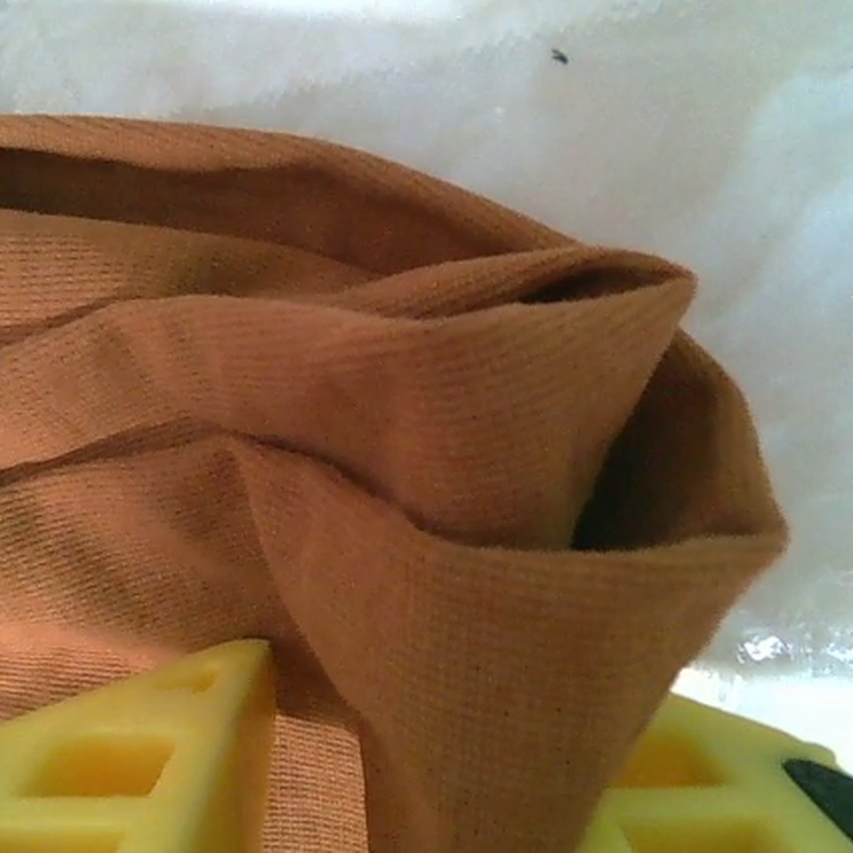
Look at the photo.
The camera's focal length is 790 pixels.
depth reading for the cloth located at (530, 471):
0.063 metres
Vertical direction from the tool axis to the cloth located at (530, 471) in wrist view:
Up
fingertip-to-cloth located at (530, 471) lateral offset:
Right by 0.012 metres
